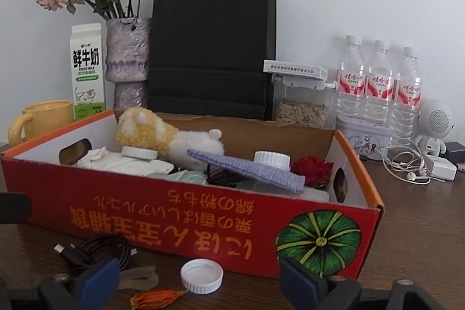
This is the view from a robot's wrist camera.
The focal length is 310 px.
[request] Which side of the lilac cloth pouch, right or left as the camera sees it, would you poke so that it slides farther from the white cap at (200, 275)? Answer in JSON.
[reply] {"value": "left"}
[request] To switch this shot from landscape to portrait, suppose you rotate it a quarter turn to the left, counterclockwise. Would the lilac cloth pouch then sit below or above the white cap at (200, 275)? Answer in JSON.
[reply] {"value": "above"}
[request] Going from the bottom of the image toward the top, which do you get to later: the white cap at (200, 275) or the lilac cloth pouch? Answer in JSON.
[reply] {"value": "the lilac cloth pouch"}
